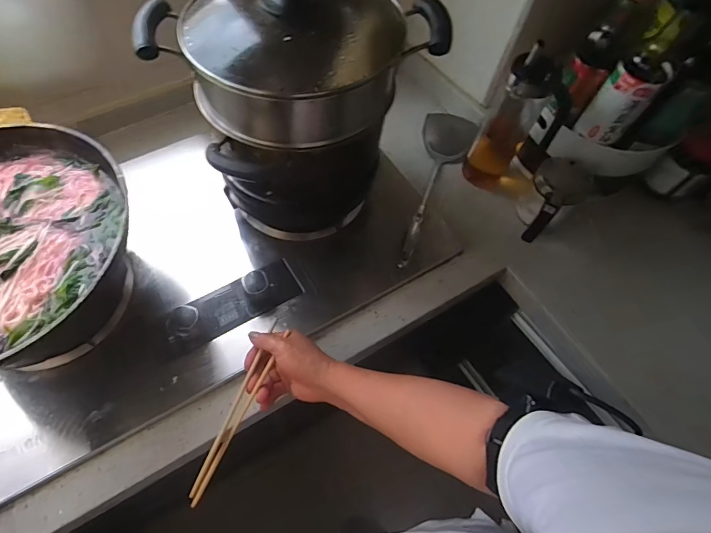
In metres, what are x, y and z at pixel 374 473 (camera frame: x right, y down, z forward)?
(0.047, 0.570, 1.138)

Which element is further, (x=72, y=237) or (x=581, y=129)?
(x=581, y=129)

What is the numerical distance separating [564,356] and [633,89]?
14.79 inches

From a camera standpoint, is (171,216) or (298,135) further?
(171,216)

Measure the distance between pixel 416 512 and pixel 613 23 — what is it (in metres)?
1.106

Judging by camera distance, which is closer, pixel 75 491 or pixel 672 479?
pixel 672 479

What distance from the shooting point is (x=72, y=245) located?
1.459 feet

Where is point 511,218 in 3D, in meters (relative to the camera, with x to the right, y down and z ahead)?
(0.258, -0.080, 0.716)

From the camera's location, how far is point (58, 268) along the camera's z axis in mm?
431

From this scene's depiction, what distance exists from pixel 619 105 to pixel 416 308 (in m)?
0.376

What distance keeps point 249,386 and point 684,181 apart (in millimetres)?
705

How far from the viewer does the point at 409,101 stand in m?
0.868

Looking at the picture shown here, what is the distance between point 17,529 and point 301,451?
78.7 cm

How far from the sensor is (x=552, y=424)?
0.322 meters

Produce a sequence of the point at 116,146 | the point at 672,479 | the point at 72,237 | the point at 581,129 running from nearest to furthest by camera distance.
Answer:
1. the point at 672,479
2. the point at 72,237
3. the point at 581,129
4. the point at 116,146

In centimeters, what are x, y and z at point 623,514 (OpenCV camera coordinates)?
(13.4, 12.5, 22.2)

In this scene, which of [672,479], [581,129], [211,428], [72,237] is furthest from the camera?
[581,129]

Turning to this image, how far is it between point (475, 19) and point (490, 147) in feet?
0.725

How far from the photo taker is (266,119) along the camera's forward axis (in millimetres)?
472

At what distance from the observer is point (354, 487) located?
44.67 inches

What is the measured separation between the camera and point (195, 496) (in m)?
0.433

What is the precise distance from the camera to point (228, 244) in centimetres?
77.2

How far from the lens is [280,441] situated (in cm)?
114.1
